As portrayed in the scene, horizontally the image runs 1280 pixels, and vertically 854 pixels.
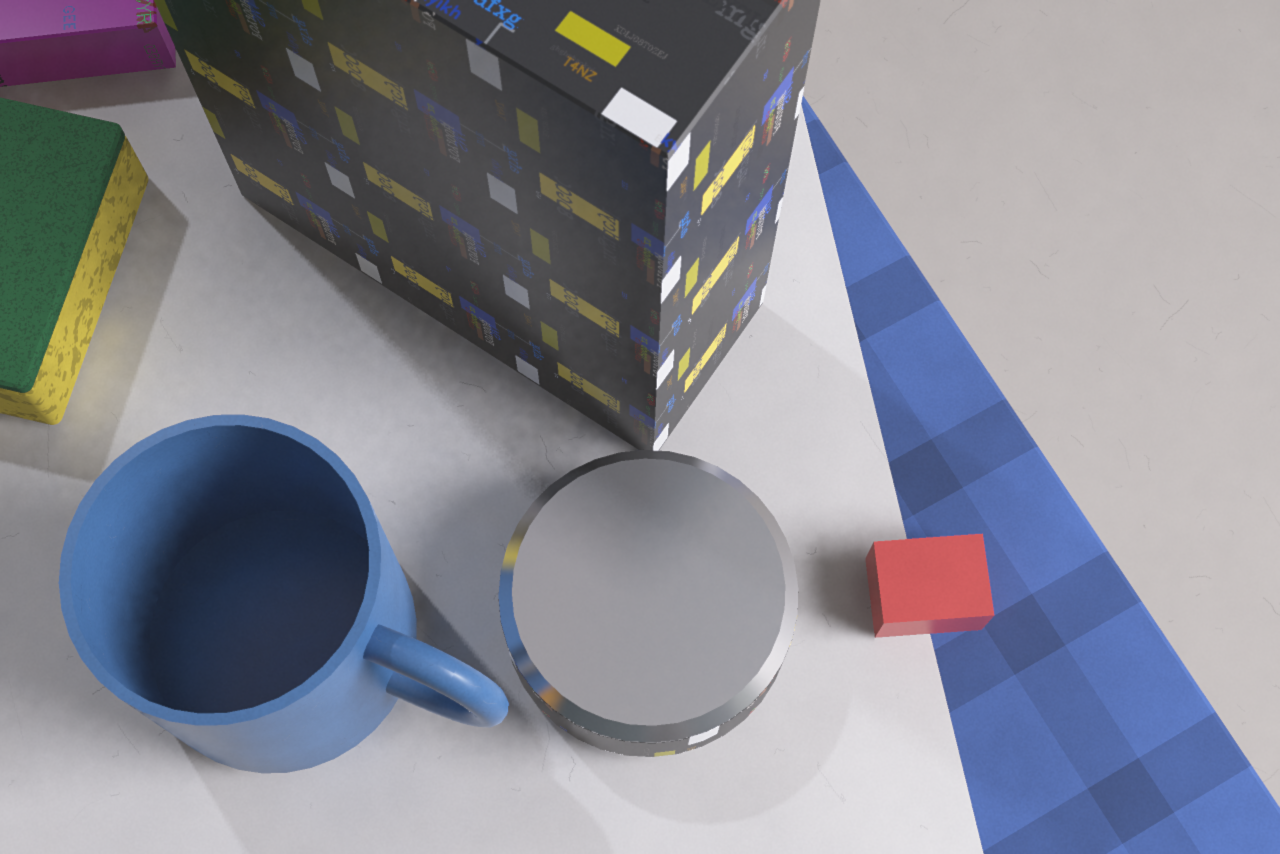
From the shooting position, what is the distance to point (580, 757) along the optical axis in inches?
20.57

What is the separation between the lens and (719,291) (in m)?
0.493

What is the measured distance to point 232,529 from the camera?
1.770ft

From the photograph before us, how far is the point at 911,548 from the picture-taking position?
1.718 ft

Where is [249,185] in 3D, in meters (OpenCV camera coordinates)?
(-0.123, -0.076, 0.564)

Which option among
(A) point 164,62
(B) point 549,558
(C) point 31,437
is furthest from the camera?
(A) point 164,62

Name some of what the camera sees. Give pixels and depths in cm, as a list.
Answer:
- can [648, 602]: 50.2 cm
- mug [251, 598]: 53.3 cm

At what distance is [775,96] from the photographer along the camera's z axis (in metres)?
0.418

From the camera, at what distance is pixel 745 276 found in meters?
0.515

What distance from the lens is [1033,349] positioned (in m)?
1.450

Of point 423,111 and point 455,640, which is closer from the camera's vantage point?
point 423,111

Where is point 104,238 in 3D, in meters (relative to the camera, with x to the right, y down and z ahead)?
(-0.166, -0.058, 0.554)

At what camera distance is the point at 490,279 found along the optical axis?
1.636 feet

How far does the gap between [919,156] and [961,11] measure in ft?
0.482

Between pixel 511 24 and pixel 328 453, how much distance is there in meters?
0.139

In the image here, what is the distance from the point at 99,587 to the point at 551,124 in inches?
7.48

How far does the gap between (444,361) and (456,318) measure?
0.018 m
